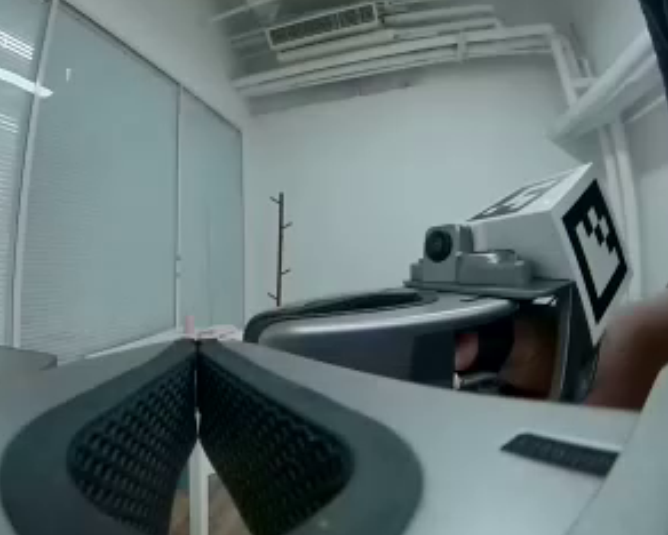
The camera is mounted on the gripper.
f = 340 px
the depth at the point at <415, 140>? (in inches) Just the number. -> 119.0
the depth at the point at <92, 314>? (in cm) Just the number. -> 131.1
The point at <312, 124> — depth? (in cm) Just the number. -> 306.9
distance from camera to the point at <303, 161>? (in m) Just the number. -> 3.059
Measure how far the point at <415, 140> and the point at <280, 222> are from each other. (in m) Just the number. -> 1.376
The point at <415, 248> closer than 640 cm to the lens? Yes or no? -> Yes
